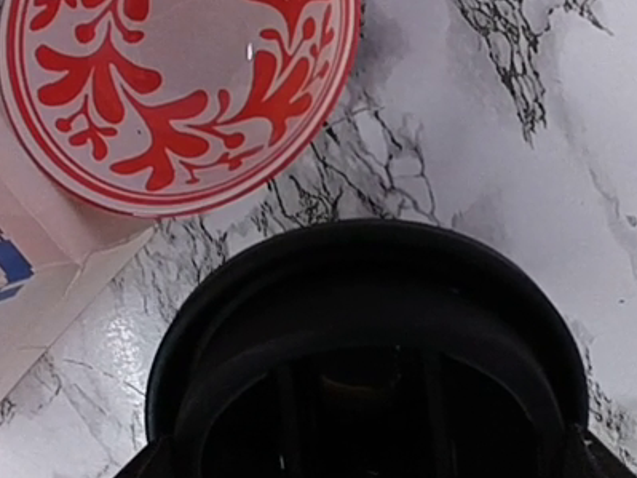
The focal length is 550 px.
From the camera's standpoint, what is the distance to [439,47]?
195mm

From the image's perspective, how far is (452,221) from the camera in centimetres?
20.4

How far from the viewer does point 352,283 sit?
0.091m

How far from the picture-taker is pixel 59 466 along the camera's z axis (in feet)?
0.764

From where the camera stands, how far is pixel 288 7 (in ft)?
0.577

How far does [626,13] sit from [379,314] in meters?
0.185

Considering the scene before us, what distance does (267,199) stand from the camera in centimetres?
20.7

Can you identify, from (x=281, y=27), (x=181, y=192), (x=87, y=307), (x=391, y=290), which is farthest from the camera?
(x=87, y=307)

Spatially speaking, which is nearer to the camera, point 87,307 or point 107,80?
point 107,80

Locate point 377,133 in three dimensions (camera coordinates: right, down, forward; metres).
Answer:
(0.022, -0.039, 0.201)

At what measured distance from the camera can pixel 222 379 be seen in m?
0.087

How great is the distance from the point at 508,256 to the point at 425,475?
12.8 centimetres

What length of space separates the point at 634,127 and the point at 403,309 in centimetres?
16.5

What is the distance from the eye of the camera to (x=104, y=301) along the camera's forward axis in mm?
218

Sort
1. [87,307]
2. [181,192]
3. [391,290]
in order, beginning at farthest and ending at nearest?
[87,307], [181,192], [391,290]

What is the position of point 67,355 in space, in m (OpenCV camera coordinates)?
(-0.111, 0.053, 0.224)

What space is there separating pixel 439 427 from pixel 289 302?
0.111 feet

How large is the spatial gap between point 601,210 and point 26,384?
0.262m

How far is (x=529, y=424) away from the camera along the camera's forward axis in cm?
8.9

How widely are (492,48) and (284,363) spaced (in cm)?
15.7

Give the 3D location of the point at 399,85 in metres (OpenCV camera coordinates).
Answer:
(0.030, -0.057, 0.198)

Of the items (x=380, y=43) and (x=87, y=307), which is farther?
(x=87, y=307)
